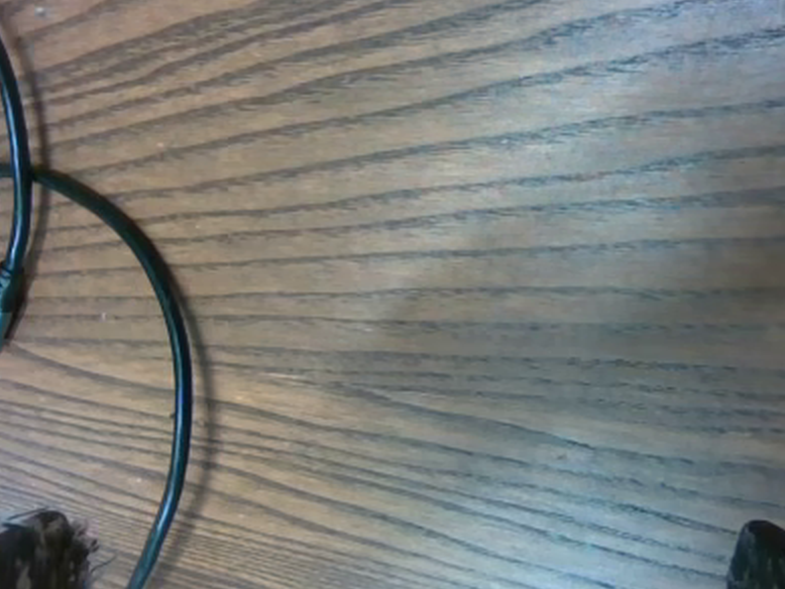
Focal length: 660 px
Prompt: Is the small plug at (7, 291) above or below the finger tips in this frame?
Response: above

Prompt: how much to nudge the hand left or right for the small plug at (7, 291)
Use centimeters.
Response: left 13.7

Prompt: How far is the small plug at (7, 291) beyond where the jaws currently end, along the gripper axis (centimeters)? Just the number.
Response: 12.7

